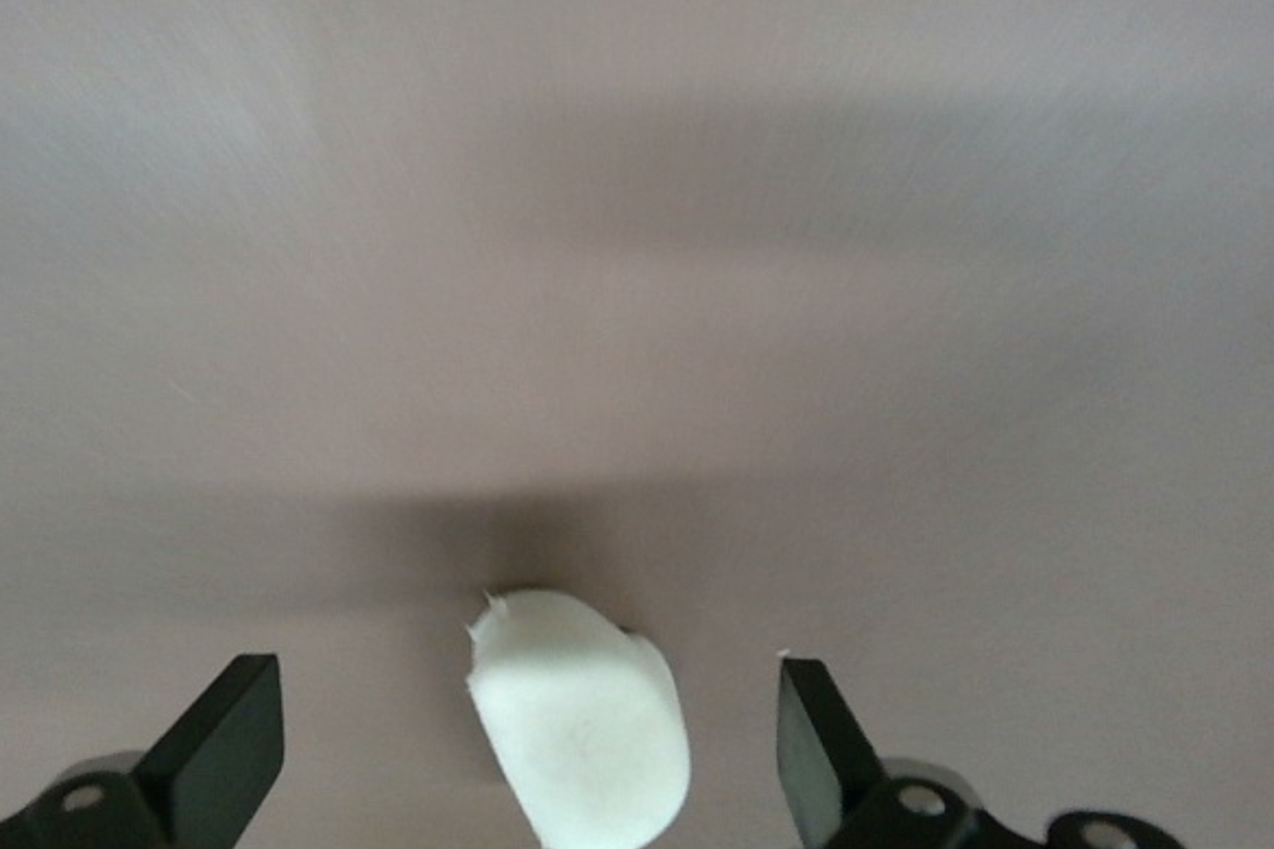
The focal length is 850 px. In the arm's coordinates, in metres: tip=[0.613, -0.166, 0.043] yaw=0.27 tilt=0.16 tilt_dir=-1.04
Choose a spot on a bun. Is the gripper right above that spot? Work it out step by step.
Bun: at (581, 721)
Spot straight below the gripper: (531, 648)
Error right in the picture ≈ 0.010 m
Error up in the picture ≈ -0.015 m
Picture right, in the arm's axes = (cos(yaw), sin(yaw)) = (cos(0.27), sin(0.27)) = (0.964, 0.267)
Picture up, in the arm's axes = (-sin(yaw), cos(yaw)) = (-0.267, 0.964)
Move = error right · picture right + error up · picture up = 0.010 · (0.964, 0.267) + (-0.015) · (-0.267, 0.964) = (0.014, -0.012) m
Goal = tip + move = (0.613, -0.166) + (0.014, -0.012) = (0.627, -0.178) m
Length of the move = √(0.014² + (-0.012)²) = 0.018 m
Lined up (within 0.02 m)? 0.018 < 0.02, so yes
